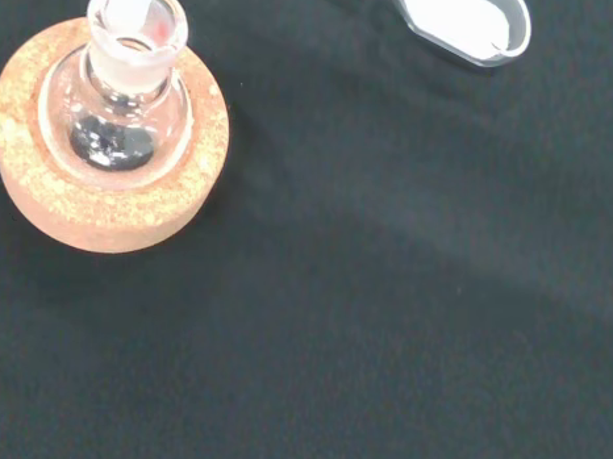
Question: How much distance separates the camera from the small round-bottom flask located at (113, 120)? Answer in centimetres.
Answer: 24.9 cm

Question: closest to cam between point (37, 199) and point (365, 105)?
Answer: Point (37, 199)

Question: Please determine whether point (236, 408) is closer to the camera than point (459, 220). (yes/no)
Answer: Yes

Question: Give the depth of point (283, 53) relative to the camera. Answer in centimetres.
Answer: 32.8 cm

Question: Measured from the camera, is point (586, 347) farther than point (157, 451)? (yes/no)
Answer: Yes

